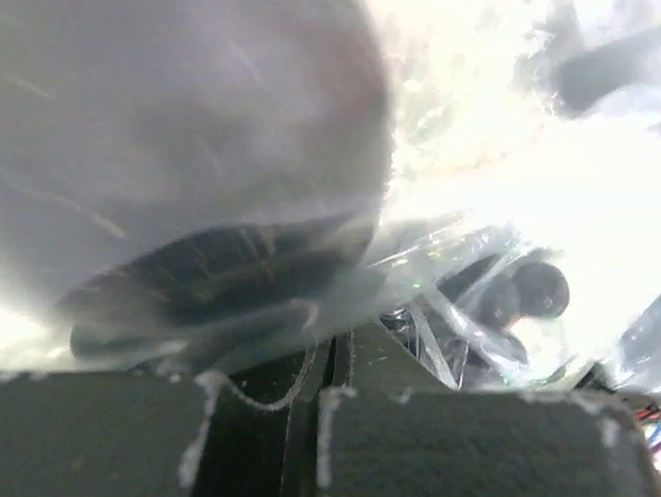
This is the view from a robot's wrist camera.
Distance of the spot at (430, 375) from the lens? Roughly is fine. 8 cm
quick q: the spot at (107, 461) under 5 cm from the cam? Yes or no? Yes
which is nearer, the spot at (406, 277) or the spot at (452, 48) The spot at (452, 48)
